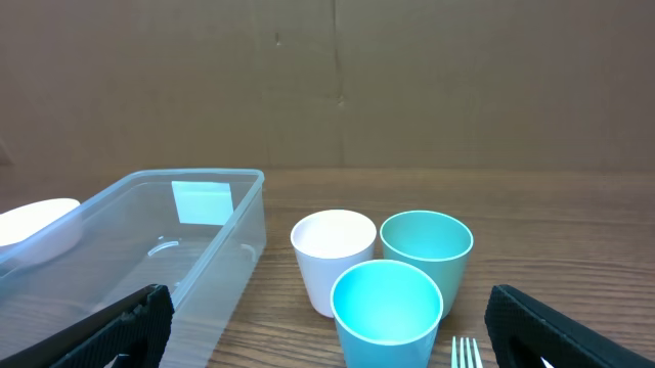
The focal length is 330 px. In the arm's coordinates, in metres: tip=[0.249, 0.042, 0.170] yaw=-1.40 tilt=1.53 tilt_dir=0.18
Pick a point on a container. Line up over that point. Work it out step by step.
Container: pixel (167, 230)
Spot straight below the gripper: below the picture
Error right in the picture ≈ -0.233 m
Error up in the picture ≈ 0.307 m
Picture right, in the arm's axes = (cos(yaw), sin(yaw)) = (cos(-1.40), sin(-1.40)) = (0.170, -0.985)
Picture up, in the arm's axes = (-sin(yaw), cos(yaw)) = (0.985, 0.170)
Move = error right * picture right + error up * picture up = -0.233 * (0.170, -0.985) + 0.307 * (0.985, 0.170) = (0.263, 0.282) m
New position = tip + move = (0.249, 0.042) + (0.263, 0.282) = (0.512, 0.324) m
Distance to move = sqrt(0.263^2 + 0.282^2) = 0.386 m
Already lined up (within 0.02 m)? 0.386 >= 0.02, so no
